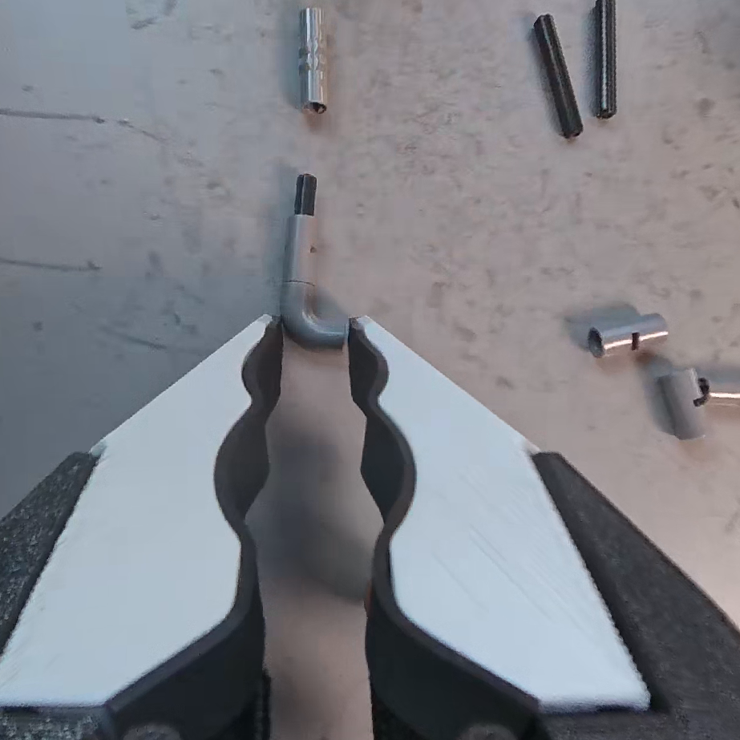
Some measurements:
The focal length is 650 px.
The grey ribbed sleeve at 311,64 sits 6 in from the camera.
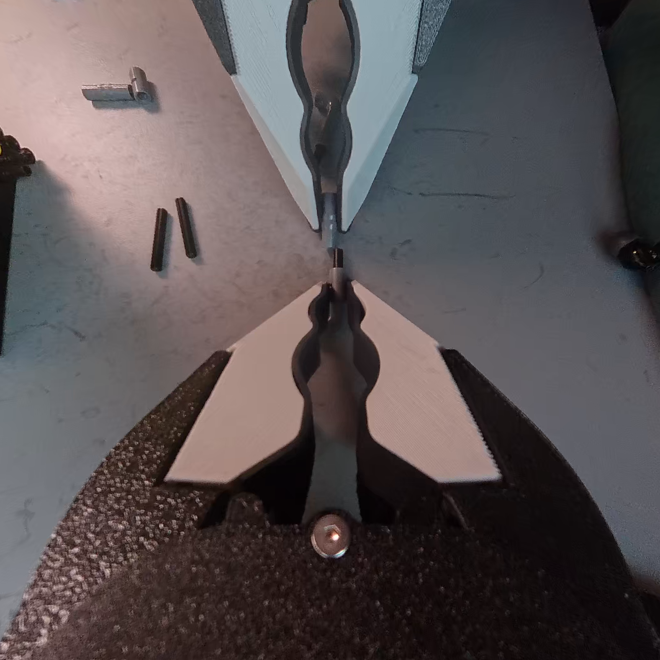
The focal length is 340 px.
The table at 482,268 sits 6 in from the camera.
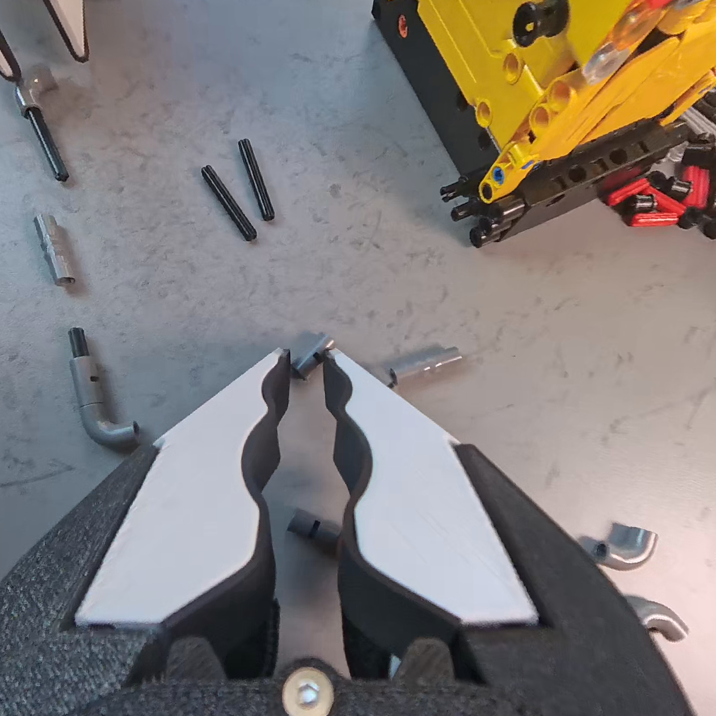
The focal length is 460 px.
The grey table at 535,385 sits 7 in from the camera.
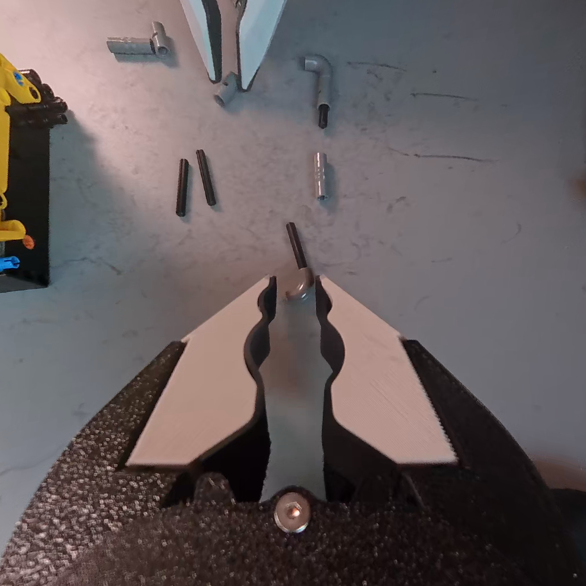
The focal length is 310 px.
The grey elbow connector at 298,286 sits 6 in from the camera.
